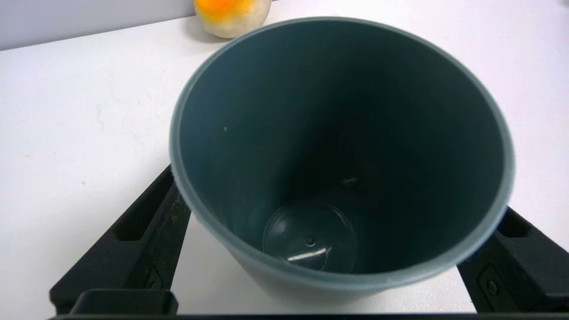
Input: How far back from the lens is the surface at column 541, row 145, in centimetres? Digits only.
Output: 18.8
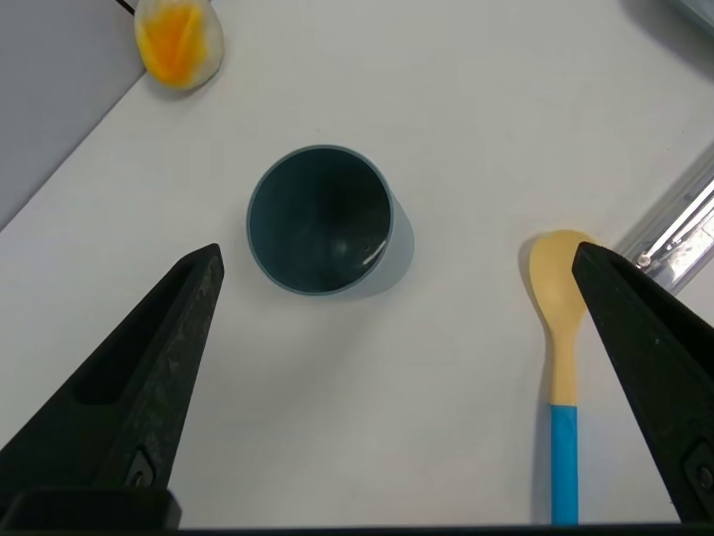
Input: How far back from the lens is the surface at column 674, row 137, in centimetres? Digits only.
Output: 28.6
